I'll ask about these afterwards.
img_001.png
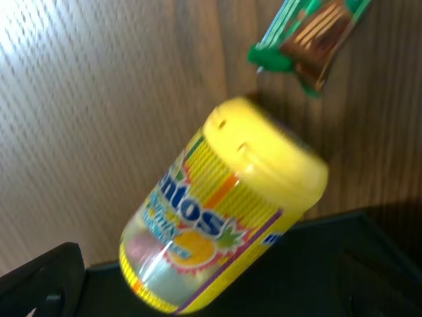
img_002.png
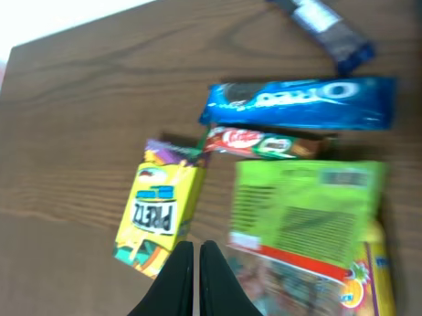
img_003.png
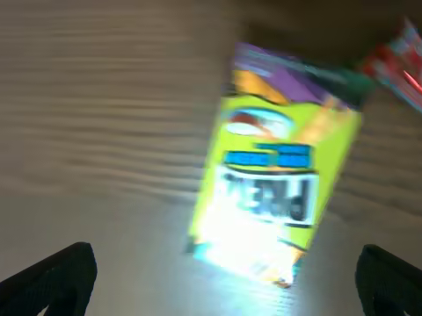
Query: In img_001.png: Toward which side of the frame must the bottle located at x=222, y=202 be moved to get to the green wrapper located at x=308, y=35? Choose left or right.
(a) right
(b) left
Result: a
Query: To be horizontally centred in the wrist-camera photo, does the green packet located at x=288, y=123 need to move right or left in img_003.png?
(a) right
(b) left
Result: b
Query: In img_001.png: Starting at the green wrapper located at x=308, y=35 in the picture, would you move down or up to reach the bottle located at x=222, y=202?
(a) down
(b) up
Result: a
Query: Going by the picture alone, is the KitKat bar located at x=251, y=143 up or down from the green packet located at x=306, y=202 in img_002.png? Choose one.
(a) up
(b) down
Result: a
